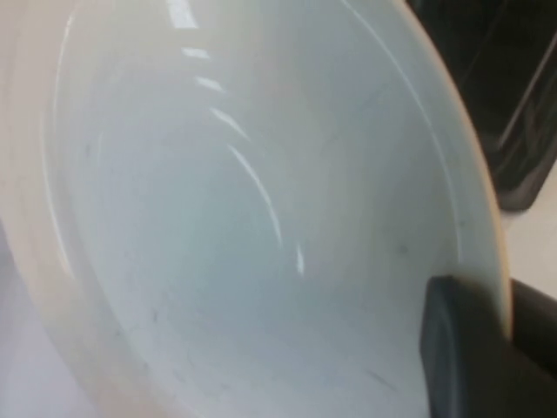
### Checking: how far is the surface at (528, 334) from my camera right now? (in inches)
3.5 in.

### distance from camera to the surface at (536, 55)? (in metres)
0.388 m.

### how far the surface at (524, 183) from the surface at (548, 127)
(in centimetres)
4.1 cm.

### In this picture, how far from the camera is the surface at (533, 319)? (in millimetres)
92 mm.

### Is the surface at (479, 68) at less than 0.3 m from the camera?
No.

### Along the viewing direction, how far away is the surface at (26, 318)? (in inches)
22.7 in.

